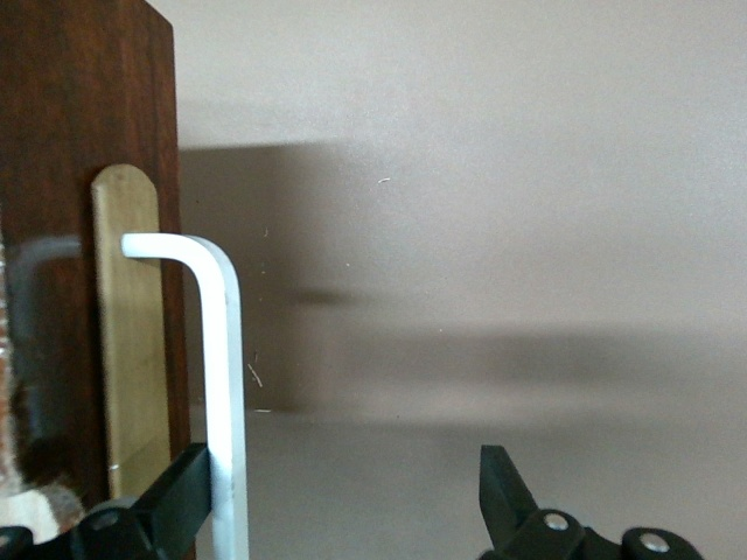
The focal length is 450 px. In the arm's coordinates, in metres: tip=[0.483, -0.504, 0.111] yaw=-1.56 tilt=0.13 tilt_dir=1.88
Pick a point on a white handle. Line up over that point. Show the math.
White handle: pixel (223, 385)
Spot straight below the gripper: (385, 360)
Gap right in the picture ≈ -0.035 m
Gap up in the picture ≈ 0.034 m (as if seen from straight overhead; perspective puts the point's pixel below the landing spot)
Picture right, in the arm's axes = (cos(yaw), sin(yaw)) = (cos(-1.56), sin(-1.56)) = (0.011, -1.000)
Picture up, in the arm's axes = (-sin(yaw), cos(yaw)) = (1.000, 0.011)
Move = gap right × picture right + gap up × picture up = -0.035 × (0.011, -1.000) + 0.034 × (1.000, 0.011) = (0.034, 0.035) m
Goal = tip + move = (0.483, -0.504) + (0.034, 0.035) = (0.517, -0.469) m
Distance to move = √(0.034² + 0.035²) = 0.049 m
Already lined up (within 0.02 m)? 0.049 ≥ 0.02, so no
